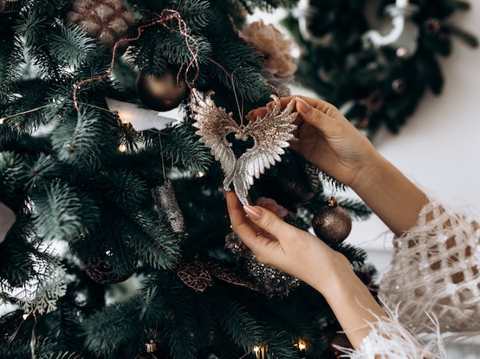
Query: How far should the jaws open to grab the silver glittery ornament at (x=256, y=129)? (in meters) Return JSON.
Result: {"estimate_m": 0.111}
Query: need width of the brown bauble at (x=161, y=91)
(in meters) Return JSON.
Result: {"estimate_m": 0.061}
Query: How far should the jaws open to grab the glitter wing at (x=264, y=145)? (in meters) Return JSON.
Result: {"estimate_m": 0.052}
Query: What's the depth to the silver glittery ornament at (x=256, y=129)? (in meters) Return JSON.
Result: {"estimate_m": 0.831}
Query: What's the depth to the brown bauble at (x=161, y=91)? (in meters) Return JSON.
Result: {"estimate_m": 0.829}
